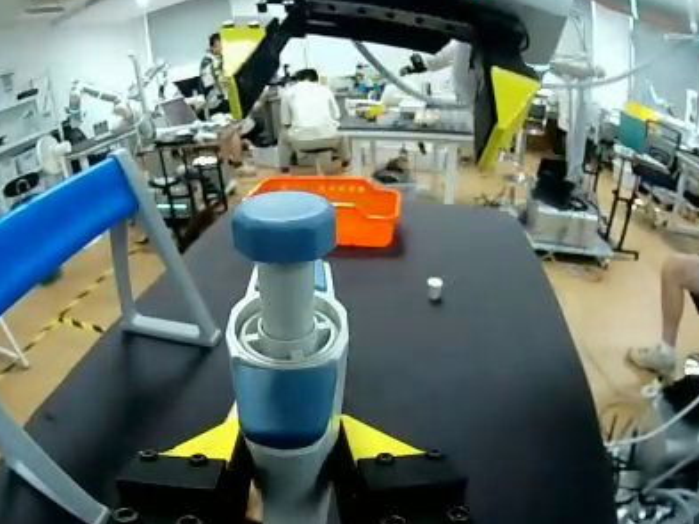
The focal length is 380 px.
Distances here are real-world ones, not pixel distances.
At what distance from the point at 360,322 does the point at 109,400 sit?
35.2 cm

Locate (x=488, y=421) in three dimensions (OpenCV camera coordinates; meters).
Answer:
(0.158, 0.171, 0.369)

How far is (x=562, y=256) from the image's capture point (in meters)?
2.19

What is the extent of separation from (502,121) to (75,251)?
35.6cm

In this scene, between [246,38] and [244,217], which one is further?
[246,38]

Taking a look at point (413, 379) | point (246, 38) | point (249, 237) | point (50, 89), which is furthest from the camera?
point (50, 89)

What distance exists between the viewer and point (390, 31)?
0.17 metres

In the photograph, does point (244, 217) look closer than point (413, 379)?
Yes

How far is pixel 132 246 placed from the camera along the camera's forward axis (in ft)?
8.09

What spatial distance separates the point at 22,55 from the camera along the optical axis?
2755mm

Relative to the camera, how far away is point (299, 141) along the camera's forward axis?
3.06 metres

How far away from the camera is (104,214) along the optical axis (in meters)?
0.33

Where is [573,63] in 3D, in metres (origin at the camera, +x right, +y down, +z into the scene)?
(1.315, -1.117, 1.648)

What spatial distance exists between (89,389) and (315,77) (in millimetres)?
3331

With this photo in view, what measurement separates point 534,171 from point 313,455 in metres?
4.54

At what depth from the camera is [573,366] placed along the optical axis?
43.0cm

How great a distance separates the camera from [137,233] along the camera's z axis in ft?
8.71

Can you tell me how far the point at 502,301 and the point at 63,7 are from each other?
200.06 inches

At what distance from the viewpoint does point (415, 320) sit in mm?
525

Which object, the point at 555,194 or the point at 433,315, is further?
the point at 555,194

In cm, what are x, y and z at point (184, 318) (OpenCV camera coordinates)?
(-24.7, 8.6, 52.6)

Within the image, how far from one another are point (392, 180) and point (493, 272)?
84.49 inches

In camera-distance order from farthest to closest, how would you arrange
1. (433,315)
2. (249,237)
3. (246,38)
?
(433,315), (246,38), (249,237)
